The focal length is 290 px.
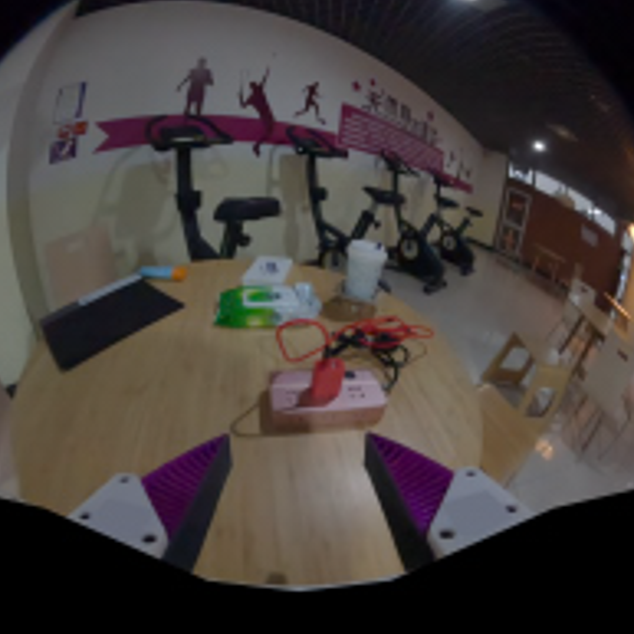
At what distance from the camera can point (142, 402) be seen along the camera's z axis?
344mm

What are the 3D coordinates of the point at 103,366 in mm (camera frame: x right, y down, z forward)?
(-364, 80, 386)

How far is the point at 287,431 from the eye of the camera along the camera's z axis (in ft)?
1.152

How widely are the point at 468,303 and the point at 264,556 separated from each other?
130.53 inches

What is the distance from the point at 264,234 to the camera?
2.453 m

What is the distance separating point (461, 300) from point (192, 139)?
9.888 feet

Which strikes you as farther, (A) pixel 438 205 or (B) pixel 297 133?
(A) pixel 438 205

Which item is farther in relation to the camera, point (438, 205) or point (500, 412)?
point (438, 205)

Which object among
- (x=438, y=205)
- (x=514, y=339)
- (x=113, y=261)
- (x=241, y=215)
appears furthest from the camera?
(x=438, y=205)

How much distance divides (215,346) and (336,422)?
25.6 cm

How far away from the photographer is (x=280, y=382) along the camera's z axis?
38.7cm

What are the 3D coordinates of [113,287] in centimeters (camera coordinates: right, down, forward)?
(-51.8, -8.3, 59.8)

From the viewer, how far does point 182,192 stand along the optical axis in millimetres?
1425

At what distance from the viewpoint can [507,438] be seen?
752mm

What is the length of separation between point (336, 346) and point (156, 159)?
6.105ft

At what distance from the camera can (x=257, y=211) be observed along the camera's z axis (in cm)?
110.1

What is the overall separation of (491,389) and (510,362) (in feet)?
4.470

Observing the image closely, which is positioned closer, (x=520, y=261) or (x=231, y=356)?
(x=231, y=356)

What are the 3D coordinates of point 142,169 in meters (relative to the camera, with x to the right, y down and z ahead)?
(-1.137, -1.013, 1.464)

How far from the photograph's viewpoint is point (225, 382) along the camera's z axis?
0.413 m

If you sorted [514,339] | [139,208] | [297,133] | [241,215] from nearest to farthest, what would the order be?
[241,215]
[514,339]
[139,208]
[297,133]

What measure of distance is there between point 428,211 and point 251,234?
3.276 metres

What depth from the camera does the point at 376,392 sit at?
39.3cm
